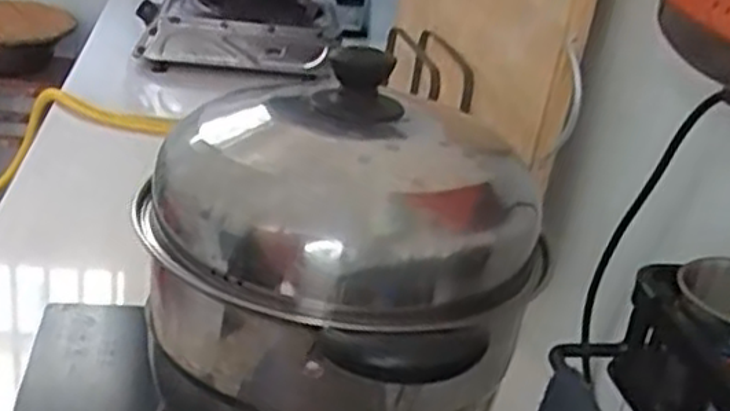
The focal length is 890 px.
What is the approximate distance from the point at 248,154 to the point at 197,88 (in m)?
1.023

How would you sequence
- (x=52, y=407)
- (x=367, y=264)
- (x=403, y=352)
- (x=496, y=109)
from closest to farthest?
(x=403, y=352) < (x=367, y=264) < (x=52, y=407) < (x=496, y=109)

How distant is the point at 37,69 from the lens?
7.729 feet

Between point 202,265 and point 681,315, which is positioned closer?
point 681,315

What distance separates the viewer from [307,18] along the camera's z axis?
1541 millimetres

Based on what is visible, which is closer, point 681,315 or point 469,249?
point 681,315

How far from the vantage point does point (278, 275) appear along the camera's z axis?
52.7cm

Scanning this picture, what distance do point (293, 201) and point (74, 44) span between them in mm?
2112

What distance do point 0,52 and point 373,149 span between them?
2.115 meters

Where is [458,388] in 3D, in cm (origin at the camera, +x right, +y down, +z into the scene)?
(5.8, 11.4, 56.5)

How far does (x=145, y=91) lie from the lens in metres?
1.549

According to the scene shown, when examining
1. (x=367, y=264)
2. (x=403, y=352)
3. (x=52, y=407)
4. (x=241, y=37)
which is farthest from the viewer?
(x=241, y=37)

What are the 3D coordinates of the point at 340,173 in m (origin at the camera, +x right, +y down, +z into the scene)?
(-0.015, -0.018, 0.524)

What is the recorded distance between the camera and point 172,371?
58.2cm

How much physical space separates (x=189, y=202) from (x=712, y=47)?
0.316 metres

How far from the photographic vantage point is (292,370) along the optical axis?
1.716ft

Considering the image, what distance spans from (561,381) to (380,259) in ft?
0.388

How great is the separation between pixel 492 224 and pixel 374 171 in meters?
0.084

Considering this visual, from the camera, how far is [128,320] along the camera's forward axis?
29.87 inches

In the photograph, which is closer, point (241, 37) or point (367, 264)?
point (367, 264)

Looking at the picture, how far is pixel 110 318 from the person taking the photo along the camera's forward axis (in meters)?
0.757

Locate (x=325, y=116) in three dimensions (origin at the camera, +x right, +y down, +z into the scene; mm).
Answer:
(-26, -57, 575)

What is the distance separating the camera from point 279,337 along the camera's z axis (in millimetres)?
515
